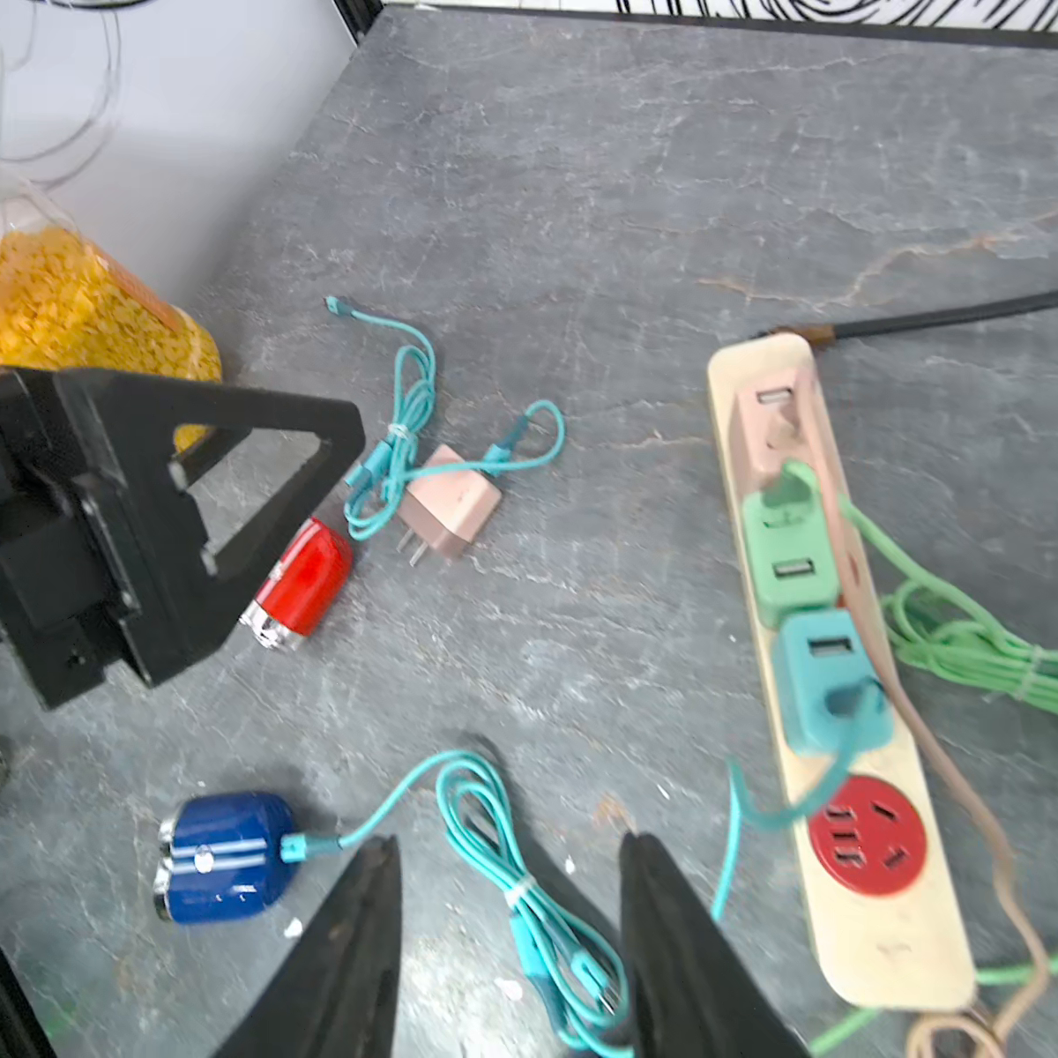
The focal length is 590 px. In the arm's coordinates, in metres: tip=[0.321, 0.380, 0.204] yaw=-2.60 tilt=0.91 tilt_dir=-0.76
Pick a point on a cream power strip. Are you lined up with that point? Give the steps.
Cream power strip: at (890, 925)
Going straight down, the gripper lands at: (649, 824)
Gap right in the image ~ 0.082 m
Gap up in the image ~ -0.027 m
Image right, in the arm's axes = (cos(yaw), sin(yaw)) = (cos(-2.60), sin(-2.60)) = (-0.857, -0.516)
Image up, in the arm's axes = (-sin(yaw), cos(yaw)) = (0.516, -0.857)
Move = gap right * image right + gap up * image up = 0.082 * (-0.857, -0.516) + (-0.027) * (0.516, -0.857) = (-0.084, -0.019) m
New position = tip + move = (0.321, 0.380) + (-0.084, -0.019) = (0.237, 0.361) m
Distance to move = sqrt((-0.084)**2 + (-0.019)**2) = 0.086 m
Lined up (within 0.02 m)? 0.086 >= 0.02, so no
